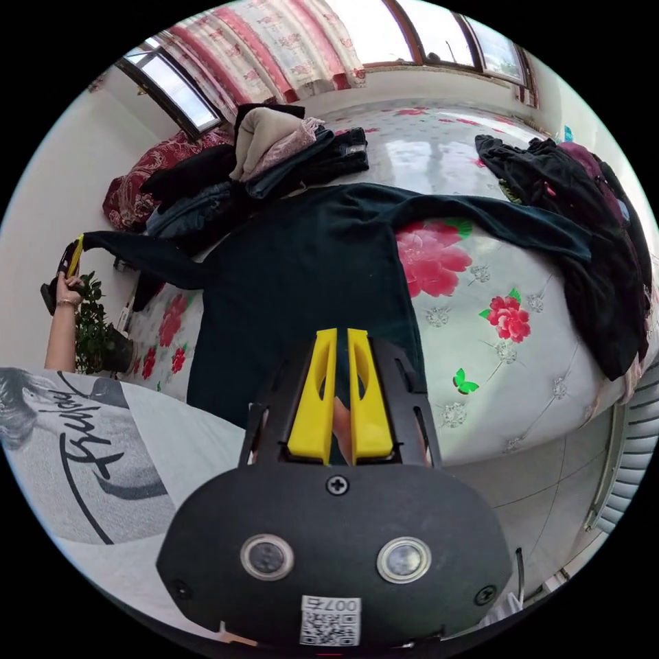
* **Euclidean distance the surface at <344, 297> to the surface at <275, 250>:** 272 mm
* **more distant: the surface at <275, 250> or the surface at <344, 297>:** The surface at <275, 250>
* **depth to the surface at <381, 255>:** 366 mm
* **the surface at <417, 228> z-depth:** 370 mm
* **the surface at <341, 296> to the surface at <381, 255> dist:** 122 mm
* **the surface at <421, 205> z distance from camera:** 348 mm
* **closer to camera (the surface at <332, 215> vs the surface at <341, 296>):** The surface at <341, 296>
